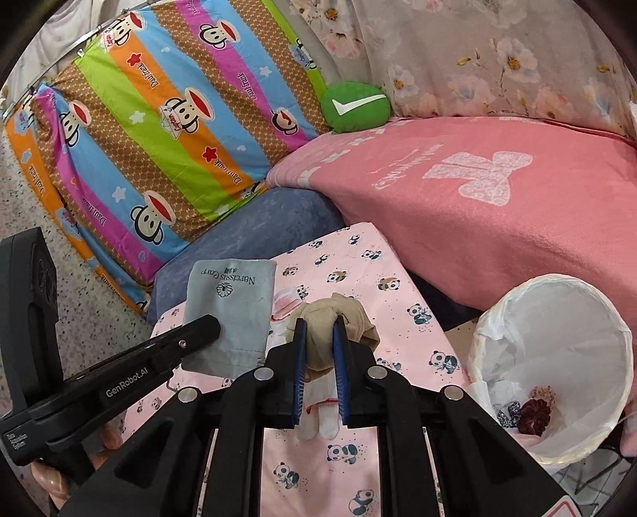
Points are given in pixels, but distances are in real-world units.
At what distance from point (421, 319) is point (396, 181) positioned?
13.71 inches

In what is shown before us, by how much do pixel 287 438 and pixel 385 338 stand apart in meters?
0.18

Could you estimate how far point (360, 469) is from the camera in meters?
0.19

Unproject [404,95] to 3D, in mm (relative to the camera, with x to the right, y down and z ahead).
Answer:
(394, -804, 899)

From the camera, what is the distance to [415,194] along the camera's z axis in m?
0.46

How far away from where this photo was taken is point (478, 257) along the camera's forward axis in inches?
15.12

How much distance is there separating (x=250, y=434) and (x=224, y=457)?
0.01m

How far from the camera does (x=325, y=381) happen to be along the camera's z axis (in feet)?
0.96

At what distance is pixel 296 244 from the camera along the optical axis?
82.3 centimetres

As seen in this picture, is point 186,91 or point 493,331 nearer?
point 493,331

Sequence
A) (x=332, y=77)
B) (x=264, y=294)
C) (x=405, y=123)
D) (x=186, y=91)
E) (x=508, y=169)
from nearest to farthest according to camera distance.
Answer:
(x=264, y=294) < (x=508, y=169) < (x=186, y=91) < (x=405, y=123) < (x=332, y=77)

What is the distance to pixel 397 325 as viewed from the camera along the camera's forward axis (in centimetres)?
31.4

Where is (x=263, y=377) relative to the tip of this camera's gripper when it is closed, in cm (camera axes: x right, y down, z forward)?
(-2.0, 0.0, -5.3)

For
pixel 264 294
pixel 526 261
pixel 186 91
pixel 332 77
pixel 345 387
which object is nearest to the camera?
pixel 345 387

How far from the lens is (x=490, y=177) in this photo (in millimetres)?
396

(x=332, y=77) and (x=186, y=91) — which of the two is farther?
(x=332, y=77)

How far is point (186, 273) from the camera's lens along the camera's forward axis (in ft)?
2.48

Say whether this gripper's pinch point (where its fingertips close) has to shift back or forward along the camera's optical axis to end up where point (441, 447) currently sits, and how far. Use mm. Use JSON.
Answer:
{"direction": "back", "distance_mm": 75}

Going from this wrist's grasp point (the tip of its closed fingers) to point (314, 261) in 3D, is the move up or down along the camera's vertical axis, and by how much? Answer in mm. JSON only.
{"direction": "up", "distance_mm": 50}

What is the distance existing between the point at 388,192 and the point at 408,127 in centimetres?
57.9

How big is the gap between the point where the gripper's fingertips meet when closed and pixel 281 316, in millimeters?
299

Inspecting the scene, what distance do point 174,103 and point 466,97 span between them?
3.823 feet

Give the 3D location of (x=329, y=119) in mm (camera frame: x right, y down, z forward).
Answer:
(48, -772, 1120)

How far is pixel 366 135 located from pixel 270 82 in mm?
521

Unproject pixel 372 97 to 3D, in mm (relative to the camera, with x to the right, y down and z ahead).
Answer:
(264, -855, 1007)

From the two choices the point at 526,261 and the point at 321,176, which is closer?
the point at 526,261

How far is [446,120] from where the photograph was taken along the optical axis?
779 millimetres
